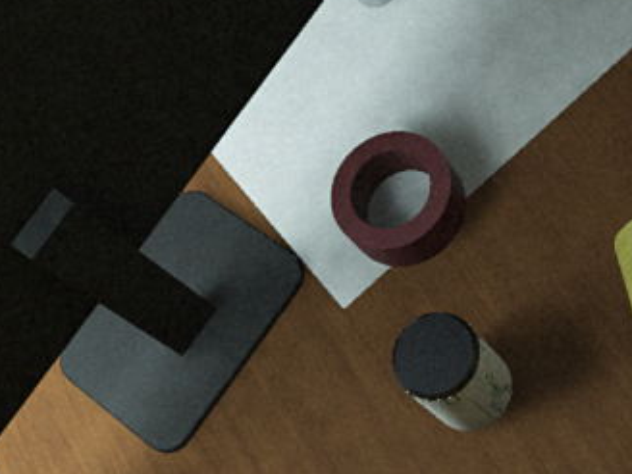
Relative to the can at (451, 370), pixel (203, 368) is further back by 20 cm.
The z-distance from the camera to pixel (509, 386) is 132 cm.
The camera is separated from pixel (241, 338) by 144 cm.
